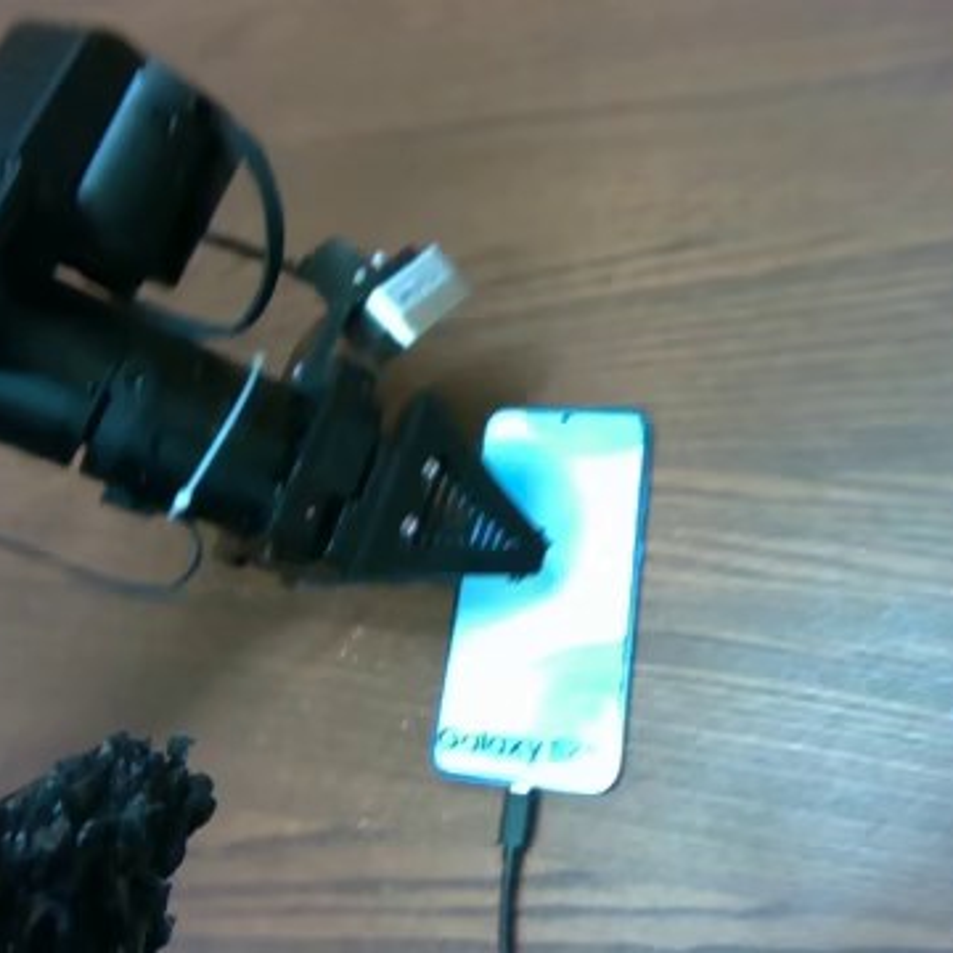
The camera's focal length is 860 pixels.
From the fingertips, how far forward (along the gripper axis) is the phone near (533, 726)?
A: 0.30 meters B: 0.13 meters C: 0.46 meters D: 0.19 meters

D

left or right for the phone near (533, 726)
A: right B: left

B

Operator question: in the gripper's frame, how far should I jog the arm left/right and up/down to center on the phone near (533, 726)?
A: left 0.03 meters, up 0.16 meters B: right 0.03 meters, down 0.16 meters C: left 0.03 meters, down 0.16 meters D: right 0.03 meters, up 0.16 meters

C

